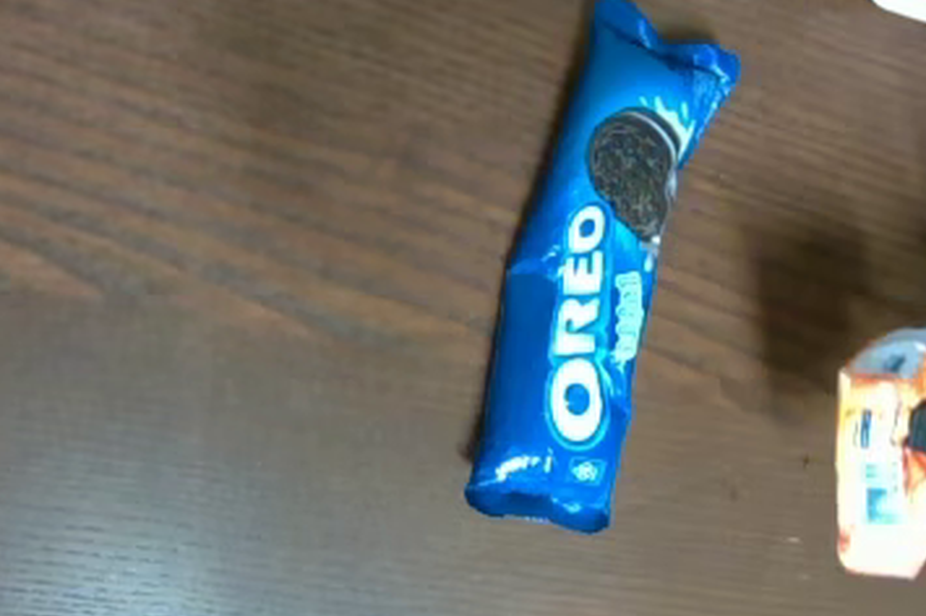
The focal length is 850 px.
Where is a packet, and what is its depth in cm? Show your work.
Pixel: (601, 257)
Opposite edges: (522, 517), (660, 40)
Apparent size = √((660 − 522)² + (517 − 40)²) = 497 px
Actual size ≈ 18.7 cm
Distance = focal length × actual size ÷ apparent size = 850 × 18.7 ÷ 497 = 32.0 cm
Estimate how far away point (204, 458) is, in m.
0.305
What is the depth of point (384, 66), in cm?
31.1
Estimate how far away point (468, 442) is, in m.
0.333
